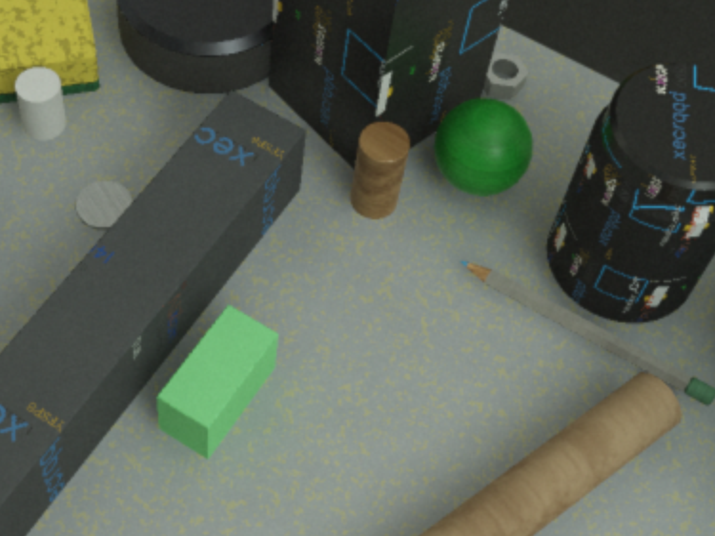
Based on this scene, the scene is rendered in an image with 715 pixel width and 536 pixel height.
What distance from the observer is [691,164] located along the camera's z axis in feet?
1.562

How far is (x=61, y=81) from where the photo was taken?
0.582 meters

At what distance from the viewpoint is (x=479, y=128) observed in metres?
0.552

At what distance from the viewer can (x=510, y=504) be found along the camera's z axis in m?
0.482

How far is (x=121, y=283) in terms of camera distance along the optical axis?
49.2cm

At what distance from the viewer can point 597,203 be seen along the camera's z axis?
1.652 ft

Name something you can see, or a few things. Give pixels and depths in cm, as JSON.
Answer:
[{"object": "can", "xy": [199, 6], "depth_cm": 58.2}, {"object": "coin", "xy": [102, 205], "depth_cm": 56.0}, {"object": "nut", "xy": [510, 69], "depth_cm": 62.0}]
